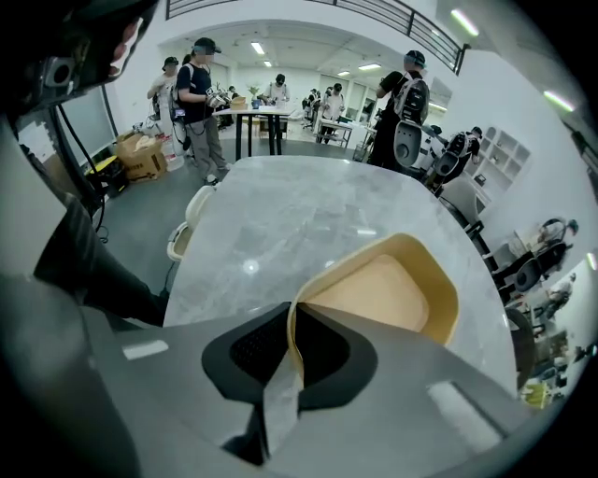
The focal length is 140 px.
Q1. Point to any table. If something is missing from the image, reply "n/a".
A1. (x=279, y=214)

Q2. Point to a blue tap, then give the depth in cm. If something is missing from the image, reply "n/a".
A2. n/a

